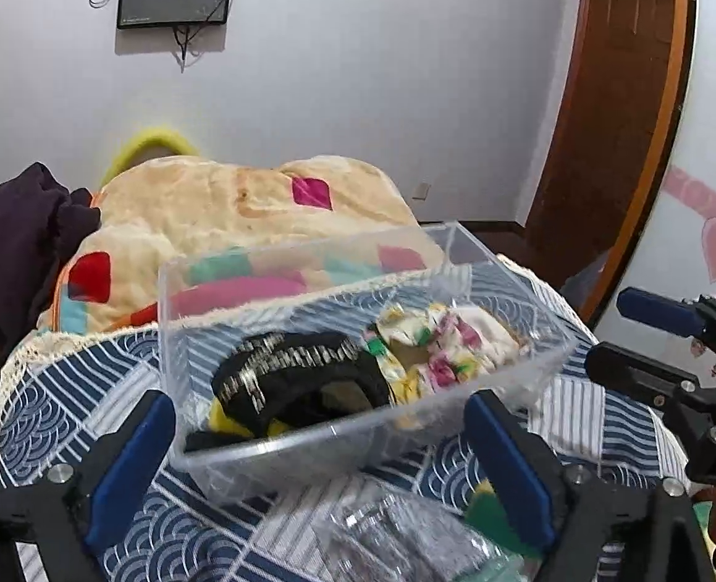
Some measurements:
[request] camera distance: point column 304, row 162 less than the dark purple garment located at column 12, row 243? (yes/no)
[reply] No
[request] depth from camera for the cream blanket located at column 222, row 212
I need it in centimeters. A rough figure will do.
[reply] Approximately 65 cm
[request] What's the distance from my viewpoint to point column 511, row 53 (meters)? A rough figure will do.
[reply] Approximately 1.65 m
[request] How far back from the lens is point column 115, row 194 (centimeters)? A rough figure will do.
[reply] Approximately 63 cm
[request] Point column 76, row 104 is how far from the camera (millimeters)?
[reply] Approximately 984 mm
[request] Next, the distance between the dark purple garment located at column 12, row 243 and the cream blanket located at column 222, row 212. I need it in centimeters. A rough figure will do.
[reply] Approximately 38 cm
